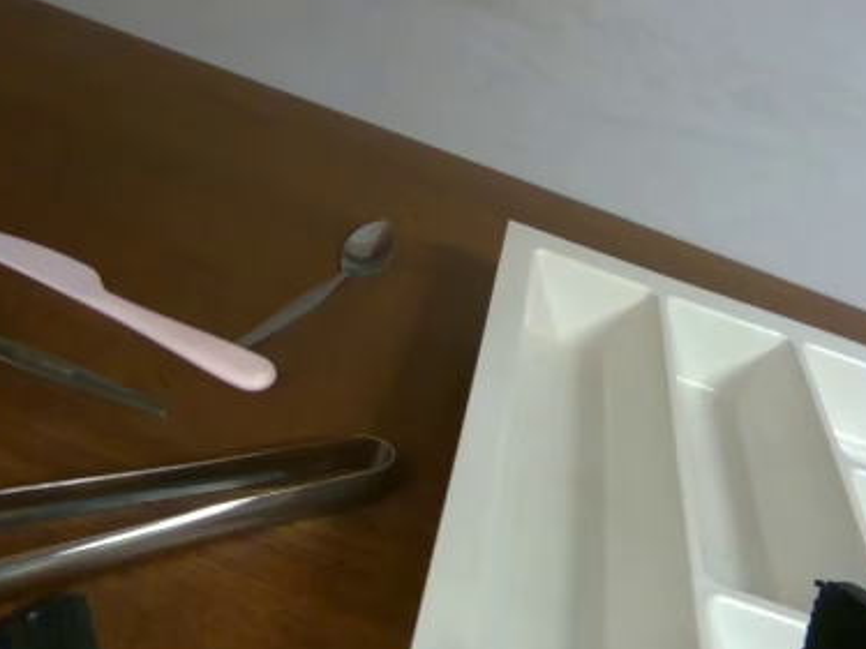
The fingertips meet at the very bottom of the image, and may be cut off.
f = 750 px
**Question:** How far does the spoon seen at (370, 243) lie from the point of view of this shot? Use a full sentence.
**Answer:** The range from the camera to the spoon seen at (370, 243) is 46.3 centimeters.

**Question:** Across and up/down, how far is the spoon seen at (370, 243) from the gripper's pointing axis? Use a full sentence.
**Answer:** The in-plane displacement from the gripper axis to the spoon seen at (370, 243) amounts to 5.4 centimeters left and 6.6 centimeters down.

